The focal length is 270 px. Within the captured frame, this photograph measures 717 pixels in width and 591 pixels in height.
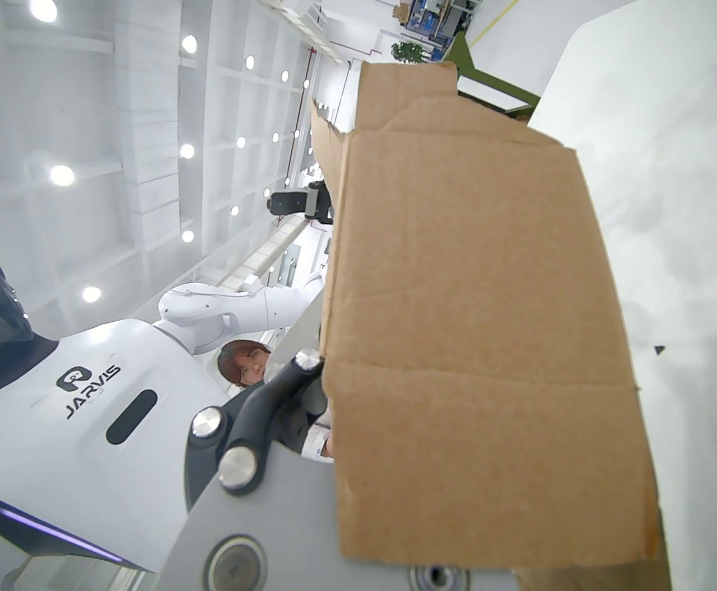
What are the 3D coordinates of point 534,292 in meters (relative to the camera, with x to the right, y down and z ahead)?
(0.045, 0.003, 0.063)

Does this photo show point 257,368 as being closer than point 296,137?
Yes

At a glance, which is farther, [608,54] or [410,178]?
[608,54]

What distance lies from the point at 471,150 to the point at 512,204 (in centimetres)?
2.2

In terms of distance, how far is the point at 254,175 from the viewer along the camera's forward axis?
5.742 meters

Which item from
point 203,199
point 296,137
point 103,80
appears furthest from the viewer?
point 296,137

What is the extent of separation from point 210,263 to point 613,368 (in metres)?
5.925

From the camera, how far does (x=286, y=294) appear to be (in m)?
0.574

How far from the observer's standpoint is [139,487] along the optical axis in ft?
0.900

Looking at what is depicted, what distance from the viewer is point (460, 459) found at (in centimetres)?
4.9

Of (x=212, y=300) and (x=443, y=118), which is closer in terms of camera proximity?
(x=443, y=118)

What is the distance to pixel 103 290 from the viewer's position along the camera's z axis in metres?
3.601

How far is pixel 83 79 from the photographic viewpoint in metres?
2.826

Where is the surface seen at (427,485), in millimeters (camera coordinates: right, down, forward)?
(15, 38, 48)

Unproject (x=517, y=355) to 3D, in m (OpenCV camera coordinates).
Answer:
(0.037, 0.016, 0.057)

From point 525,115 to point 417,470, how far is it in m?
1.161

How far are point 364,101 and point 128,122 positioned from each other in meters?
4.886

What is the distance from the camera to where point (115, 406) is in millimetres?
291

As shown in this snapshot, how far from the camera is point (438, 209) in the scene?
7.3 cm

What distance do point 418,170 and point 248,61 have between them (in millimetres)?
6092

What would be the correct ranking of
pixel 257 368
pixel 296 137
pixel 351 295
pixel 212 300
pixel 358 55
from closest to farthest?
pixel 351 295, pixel 212 300, pixel 257 368, pixel 358 55, pixel 296 137

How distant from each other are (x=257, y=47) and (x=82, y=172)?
11.632 feet

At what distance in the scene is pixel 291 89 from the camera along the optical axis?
5.809 m
